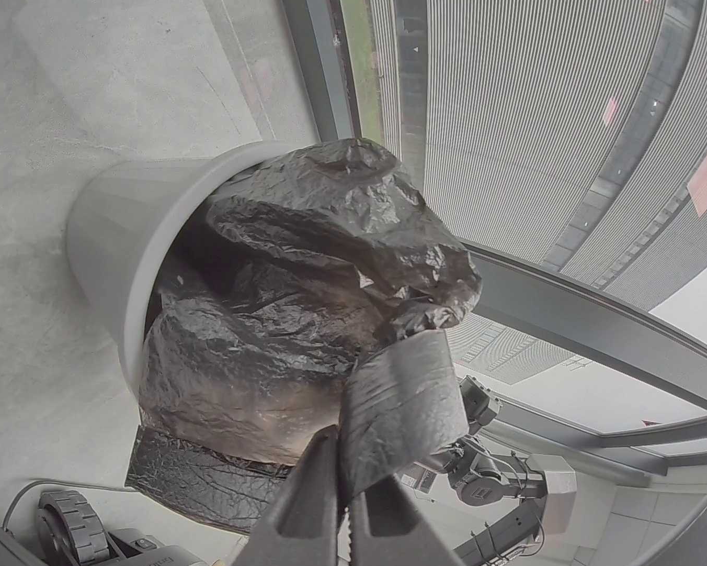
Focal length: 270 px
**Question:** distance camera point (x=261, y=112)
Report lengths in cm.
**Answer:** Roughly 37.5 centimeters

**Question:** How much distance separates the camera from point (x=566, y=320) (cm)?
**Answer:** Roughly 60.4 centimeters

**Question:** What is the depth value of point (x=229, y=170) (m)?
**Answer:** Roughly 0.115 meters

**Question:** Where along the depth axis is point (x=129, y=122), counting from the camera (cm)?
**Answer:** Roughly 21.4 centimeters

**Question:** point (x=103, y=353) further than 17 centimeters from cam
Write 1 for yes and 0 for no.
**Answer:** 1

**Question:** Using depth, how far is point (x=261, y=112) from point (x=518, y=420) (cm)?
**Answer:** Roughly 245.7 centimeters

